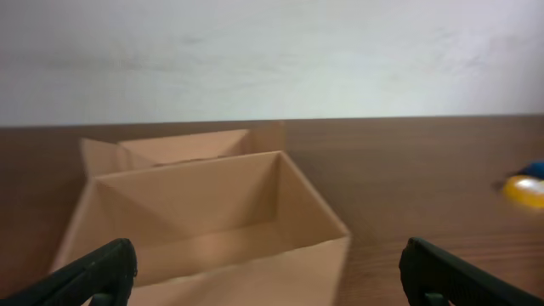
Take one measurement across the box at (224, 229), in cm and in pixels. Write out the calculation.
True size ≈ 20.4 cm
Endpoints: (68, 229), (346, 229)
Size in pixels = 346 − 68 = 278 px
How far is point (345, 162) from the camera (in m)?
0.484
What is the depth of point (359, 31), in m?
0.577
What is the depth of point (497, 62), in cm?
66.5
